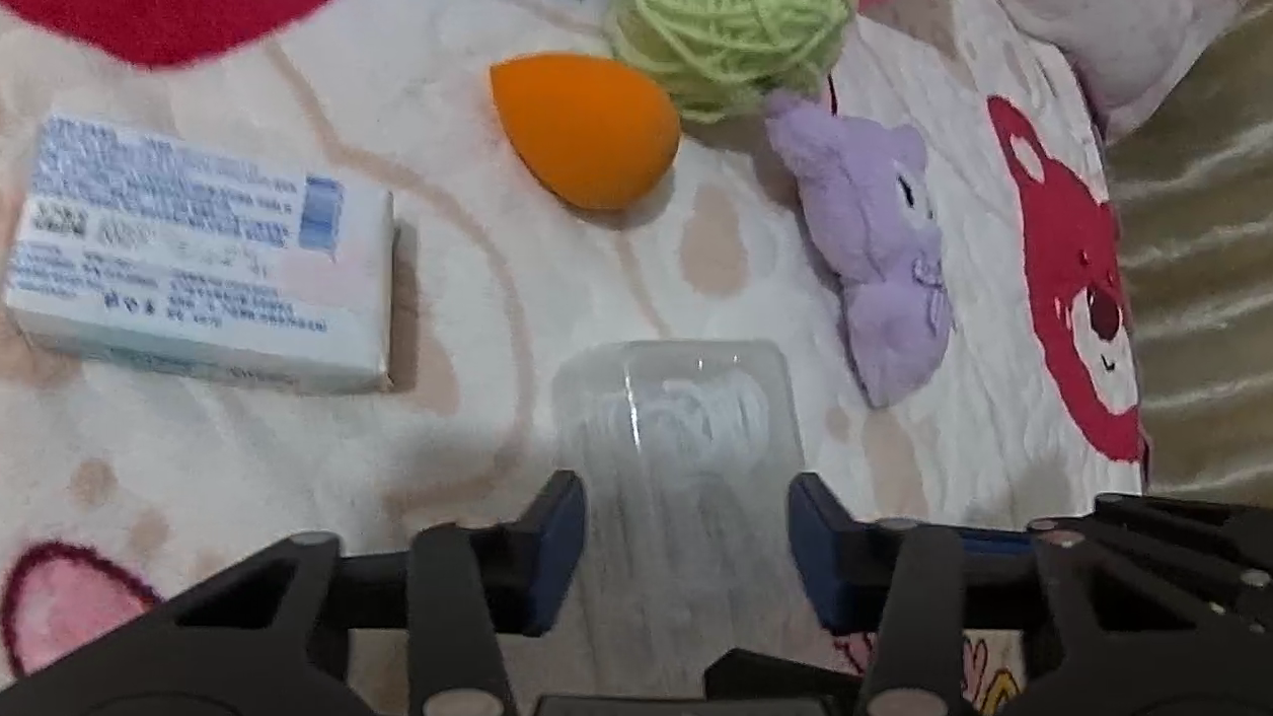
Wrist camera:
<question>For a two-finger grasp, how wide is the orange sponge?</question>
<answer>4.5cm</answer>
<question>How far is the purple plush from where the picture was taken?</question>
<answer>23.2cm</answer>
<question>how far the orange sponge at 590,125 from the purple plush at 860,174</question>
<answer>9.2cm</answer>
